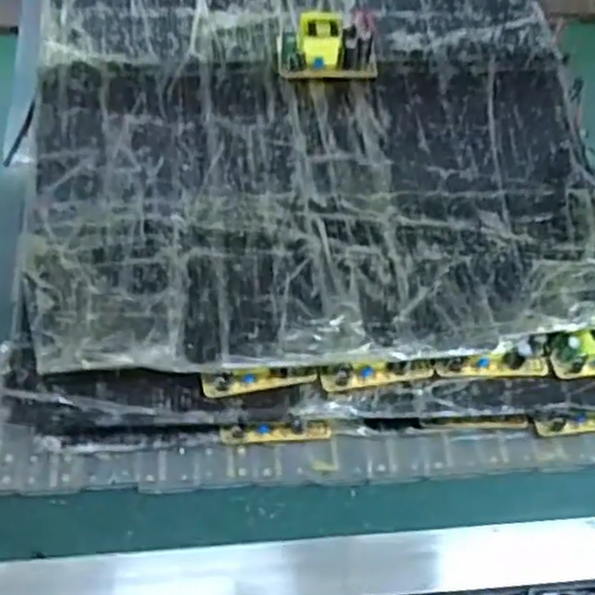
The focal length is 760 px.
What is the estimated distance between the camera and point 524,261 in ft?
1.449

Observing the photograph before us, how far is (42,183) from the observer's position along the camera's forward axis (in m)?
0.452

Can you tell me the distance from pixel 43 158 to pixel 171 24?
0.456 ft

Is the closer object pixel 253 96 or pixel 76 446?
pixel 76 446

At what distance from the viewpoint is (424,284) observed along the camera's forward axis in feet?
1.402

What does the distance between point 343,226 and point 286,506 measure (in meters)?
0.166

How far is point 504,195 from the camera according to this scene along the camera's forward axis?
0.467m

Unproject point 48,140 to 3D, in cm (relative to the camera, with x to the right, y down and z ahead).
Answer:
(-15.3, -9.4, 47.2)

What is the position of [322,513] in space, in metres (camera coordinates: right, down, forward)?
(0.014, 0.126, 0.429)

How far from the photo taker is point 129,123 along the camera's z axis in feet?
1.580

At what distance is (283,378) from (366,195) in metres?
0.123

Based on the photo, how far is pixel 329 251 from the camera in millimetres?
435

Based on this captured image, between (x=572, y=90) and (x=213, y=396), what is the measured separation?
32.9cm

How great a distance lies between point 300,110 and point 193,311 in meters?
0.162

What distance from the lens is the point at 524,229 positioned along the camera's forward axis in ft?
1.492

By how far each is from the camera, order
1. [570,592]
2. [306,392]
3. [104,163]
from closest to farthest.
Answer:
[570,592]
[306,392]
[104,163]

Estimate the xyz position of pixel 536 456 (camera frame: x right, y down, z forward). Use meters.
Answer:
(0.141, 0.095, 0.445)

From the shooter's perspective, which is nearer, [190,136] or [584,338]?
[584,338]

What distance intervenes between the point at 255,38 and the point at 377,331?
0.776 feet

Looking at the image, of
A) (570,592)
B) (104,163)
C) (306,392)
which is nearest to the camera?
(570,592)

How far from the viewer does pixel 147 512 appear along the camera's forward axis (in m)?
0.420

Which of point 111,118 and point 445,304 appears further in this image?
point 111,118

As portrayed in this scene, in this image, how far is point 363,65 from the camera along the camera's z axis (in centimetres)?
51.2
